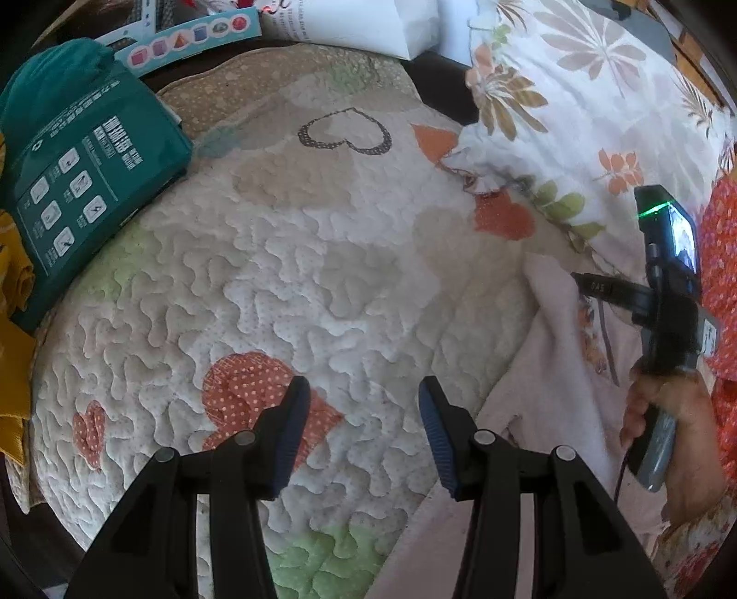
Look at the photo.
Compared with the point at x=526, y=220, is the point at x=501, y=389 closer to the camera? yes
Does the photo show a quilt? yes
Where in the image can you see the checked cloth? no checked cloth in this image
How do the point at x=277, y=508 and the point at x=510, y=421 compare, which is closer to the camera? point at x=277, y=508
